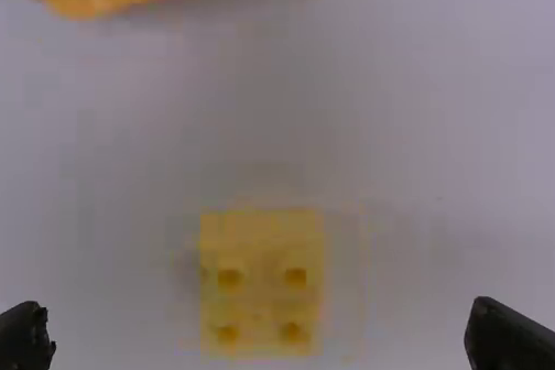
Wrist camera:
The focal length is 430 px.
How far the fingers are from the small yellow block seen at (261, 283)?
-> 1.1 cm.
